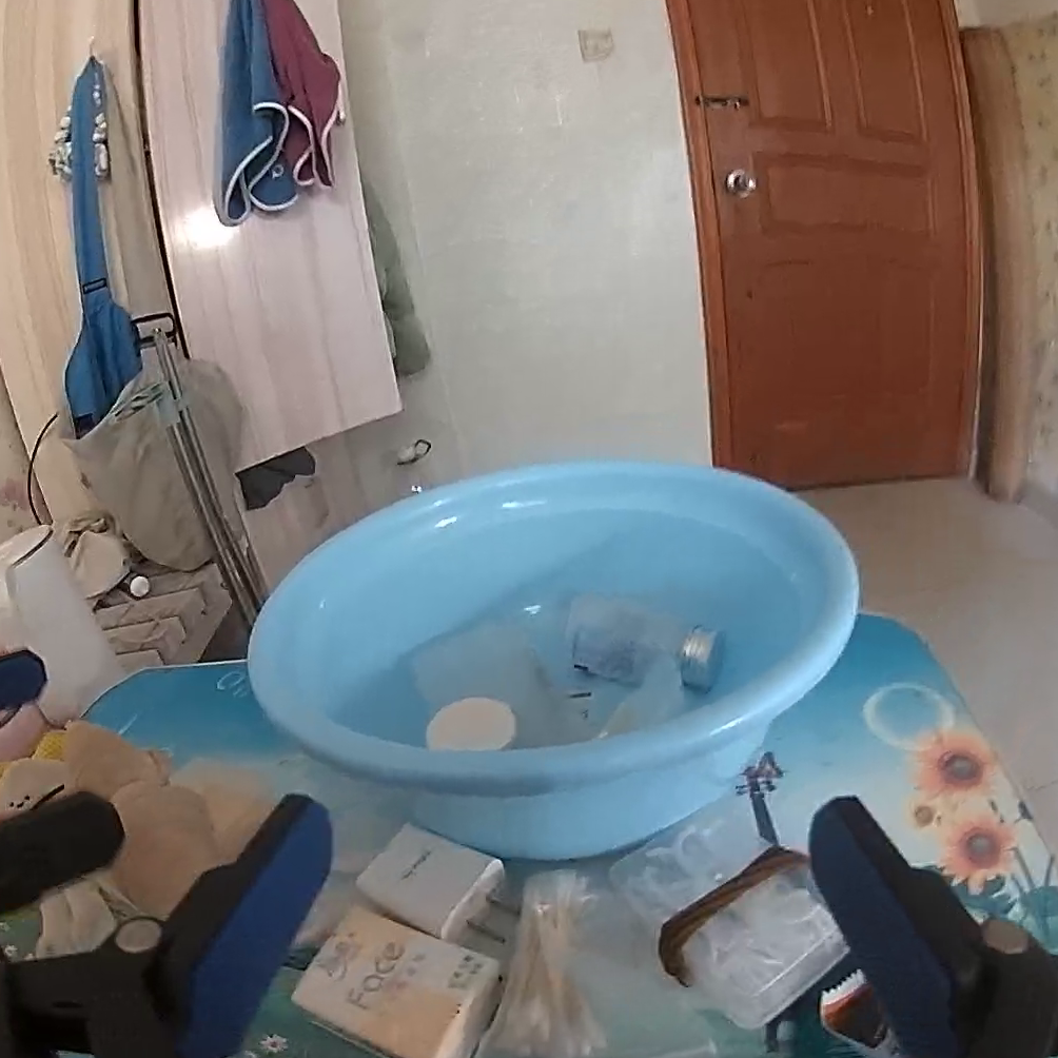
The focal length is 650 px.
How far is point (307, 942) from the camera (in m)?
0.222
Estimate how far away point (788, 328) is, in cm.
153.1
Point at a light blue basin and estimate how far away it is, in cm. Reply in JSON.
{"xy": [390, 752], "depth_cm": 17.9}
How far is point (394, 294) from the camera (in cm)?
130.3
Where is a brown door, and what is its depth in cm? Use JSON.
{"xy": [833, 194], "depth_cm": 131.8}
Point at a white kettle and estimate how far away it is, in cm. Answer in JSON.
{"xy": [32, 605], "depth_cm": 45.2}
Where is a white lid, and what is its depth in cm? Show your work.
Pixel: (471, 726)
Endpoints: (428, 723), (516, 723)
Span in pixels = 516 - 428 = 88 px
Actual span ≈ 3.8 cm
Distance from the camera = focal length × actual span / span in pixels = 650 × 3.8 / 88 = 28.1 cm
